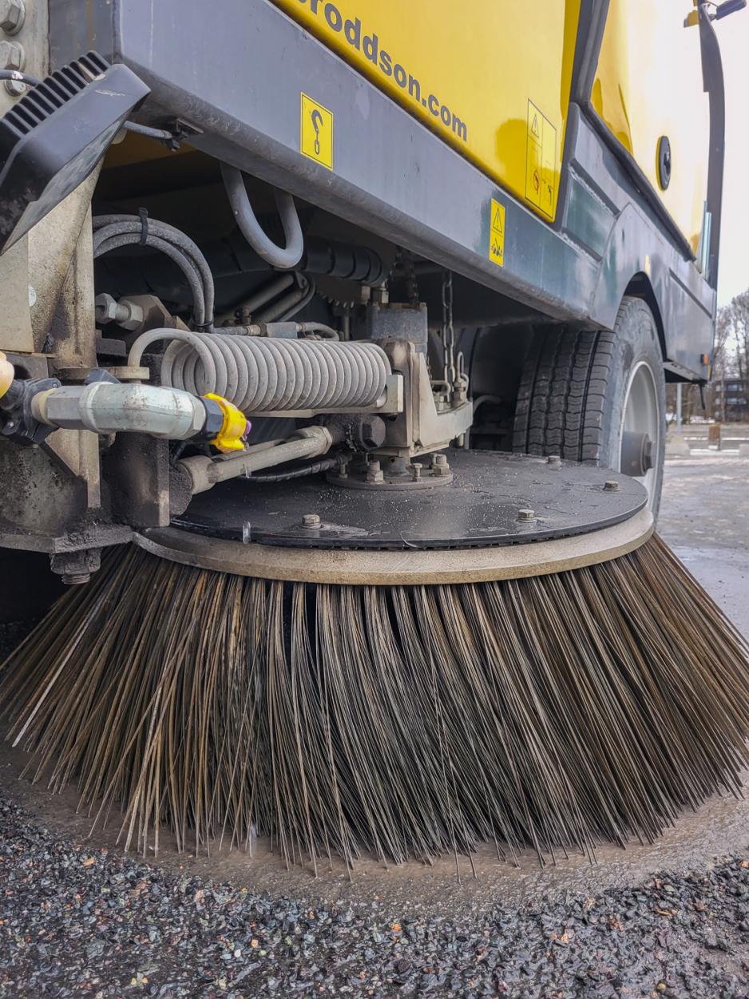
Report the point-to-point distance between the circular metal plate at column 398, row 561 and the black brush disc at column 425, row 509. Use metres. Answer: Around 0.19 meters, point to point.
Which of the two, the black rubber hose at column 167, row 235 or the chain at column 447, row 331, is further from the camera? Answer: The chain lies farther out.
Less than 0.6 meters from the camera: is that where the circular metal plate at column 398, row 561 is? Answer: Nope.
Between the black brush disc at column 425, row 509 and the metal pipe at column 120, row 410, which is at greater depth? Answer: The black brush disc is more distant.
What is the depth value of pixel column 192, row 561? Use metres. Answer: Somewhere near 1.36 meters.
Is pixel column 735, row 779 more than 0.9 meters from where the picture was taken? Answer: Yep.
